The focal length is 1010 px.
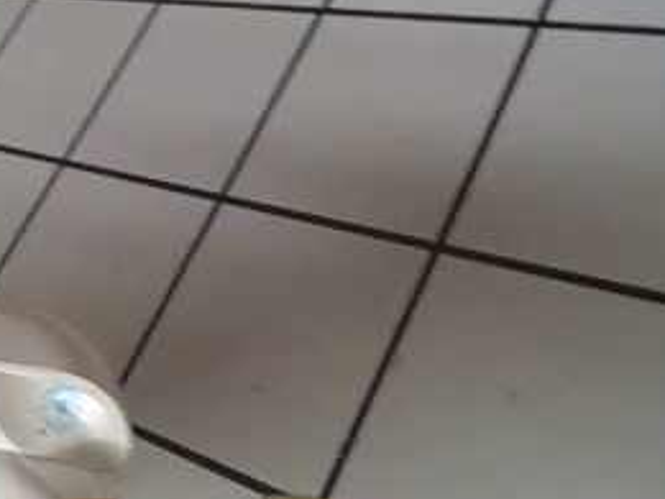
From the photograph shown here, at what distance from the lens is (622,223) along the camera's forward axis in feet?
1.12

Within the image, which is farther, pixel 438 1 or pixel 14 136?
pixel 14 136

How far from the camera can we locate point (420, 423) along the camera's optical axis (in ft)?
1.10

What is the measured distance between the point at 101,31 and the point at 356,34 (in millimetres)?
153

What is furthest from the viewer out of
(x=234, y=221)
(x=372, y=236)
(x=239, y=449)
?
(x=234, y=221)

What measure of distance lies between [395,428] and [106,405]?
0.21 meters

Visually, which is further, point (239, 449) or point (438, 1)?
point (438, 1)

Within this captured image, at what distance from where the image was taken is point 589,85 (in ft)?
1.22

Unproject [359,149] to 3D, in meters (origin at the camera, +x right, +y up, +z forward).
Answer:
(0.010, 0.039, 0.400)

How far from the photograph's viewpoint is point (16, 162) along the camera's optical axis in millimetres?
485

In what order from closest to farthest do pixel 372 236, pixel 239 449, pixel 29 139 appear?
pixel 239 449, pixel 372 236, pixel 29 139

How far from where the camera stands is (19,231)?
459mm

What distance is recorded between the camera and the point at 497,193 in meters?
0.37

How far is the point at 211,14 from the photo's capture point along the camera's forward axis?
48.0 centimetres

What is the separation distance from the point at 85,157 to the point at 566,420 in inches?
10.01

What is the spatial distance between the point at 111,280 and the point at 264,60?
4.72 inches

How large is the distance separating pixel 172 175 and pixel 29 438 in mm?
306

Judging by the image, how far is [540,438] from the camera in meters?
0.32

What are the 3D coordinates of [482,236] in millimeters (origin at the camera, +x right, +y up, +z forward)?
(50, 5, 359)

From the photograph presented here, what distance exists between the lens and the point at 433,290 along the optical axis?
35.7cm

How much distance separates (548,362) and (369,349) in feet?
0.20

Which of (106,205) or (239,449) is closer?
(239,449)

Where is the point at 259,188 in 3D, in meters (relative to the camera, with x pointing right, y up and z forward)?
(-0.030, 0.025, 0.412)
